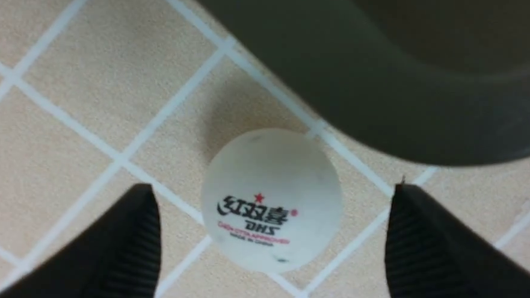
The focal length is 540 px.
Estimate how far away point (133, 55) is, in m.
0.159
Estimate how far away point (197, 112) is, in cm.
16.5
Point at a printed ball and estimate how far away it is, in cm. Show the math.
Pixel: (271, 195)
Opposite edges: (256, 131), (286, 271)
Apparent size = sqrt((286 - 256)**2 + (271 - 131)**2) = 143 px
Real size ~ 3.7 cm
Depth = focal length * real size / apparent size = 540 * 3.7 / 143 = 14.0 cm
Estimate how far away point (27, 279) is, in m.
0.080
